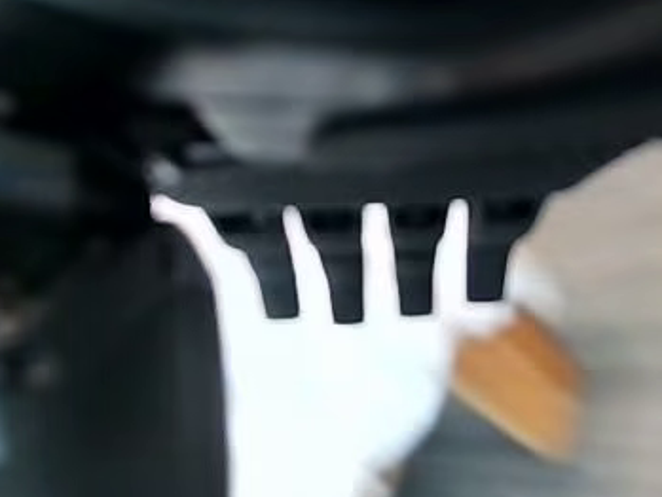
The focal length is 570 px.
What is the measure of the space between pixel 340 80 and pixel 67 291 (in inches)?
2.71

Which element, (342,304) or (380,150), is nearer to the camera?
(380,150)

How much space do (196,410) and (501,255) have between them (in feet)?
0.262

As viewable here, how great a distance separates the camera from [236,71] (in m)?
0.065

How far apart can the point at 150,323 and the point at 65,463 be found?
3.0 centimetres

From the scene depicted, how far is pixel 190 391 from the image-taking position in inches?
5.35

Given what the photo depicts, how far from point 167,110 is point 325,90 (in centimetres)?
1.9

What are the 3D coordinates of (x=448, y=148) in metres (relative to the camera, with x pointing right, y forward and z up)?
(0.015, 0.072, 0.013)

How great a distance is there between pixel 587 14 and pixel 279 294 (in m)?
0.100

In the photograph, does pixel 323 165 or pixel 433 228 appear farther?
pixel 433 228

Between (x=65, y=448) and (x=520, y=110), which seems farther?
(x=65, y=448)

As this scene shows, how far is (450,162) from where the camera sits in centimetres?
7.5

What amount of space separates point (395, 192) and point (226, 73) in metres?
0.030

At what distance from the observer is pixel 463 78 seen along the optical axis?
62mm

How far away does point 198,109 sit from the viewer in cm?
7.1

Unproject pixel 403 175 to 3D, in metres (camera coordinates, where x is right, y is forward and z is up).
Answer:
(0.010, 0.080, 0.010)

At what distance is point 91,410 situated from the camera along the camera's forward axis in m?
0.114

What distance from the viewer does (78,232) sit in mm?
106

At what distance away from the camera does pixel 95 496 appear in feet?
0.381

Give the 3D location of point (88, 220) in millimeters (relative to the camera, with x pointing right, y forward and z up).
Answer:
(-35, 91, 4)

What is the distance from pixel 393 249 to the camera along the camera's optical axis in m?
0.128
